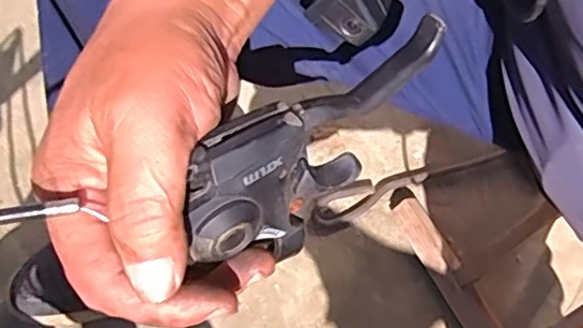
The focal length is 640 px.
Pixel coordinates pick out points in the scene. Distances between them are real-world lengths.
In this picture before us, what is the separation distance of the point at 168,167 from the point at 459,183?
63.3cm

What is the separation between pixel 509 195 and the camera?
0.778m

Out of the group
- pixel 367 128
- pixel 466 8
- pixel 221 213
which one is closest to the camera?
pixel 221 213

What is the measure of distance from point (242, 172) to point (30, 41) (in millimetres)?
747

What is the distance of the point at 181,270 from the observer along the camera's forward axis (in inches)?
8.44

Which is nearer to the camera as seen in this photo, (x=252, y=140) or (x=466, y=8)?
(x=252, y=140)

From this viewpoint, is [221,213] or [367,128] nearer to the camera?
[221,213]

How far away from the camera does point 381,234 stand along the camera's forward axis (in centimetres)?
75.1

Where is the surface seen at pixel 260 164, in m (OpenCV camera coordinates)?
(-0.011, 0.000, 0.234)

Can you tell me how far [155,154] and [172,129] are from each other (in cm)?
1.1

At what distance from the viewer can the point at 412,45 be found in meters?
0.281

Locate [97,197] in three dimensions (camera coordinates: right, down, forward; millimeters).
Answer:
(-66, 12, 225)

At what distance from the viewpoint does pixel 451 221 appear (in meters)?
0.769

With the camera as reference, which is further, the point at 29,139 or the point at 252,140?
the point at 29,139

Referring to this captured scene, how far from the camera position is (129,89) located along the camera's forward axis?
207 mm

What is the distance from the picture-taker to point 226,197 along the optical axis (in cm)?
23.1

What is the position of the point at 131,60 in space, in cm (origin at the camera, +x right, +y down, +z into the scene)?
(-5.3, -3.4, 21.5)

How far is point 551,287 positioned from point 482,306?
0.100 metres

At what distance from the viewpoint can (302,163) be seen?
253mm

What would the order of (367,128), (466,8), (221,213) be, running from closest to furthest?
1. (221,213)
2. (466,8)
3. (367,128)

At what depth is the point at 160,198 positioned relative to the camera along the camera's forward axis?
204 millimetres

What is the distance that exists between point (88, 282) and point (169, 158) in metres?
0.051

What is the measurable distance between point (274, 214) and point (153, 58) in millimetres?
77
